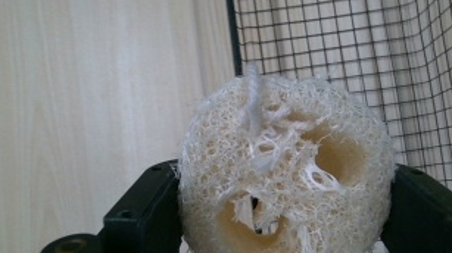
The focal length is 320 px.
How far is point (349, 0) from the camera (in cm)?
25.8
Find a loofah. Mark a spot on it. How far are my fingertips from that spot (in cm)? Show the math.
Where the fingertips would meet: at (275, 175), depth ~ 11.2 cm
Loofah: at (286, 162), depth ~ 7.1 cm
Forward = object depth - fingertip depth = 7.1 - 11.2 = -4.1 cm
Right of the fingertips ~ -0.1 cm
Down from the fingertips ~ -0.5 cm
Distance = sqrt(forward**2 + right**2 + down**2) = sqrt((-4.1)**2 + (-0.1)**2 + (-0.5)**2) = 4.1 cm
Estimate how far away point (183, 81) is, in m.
0.261
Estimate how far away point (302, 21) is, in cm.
25.9
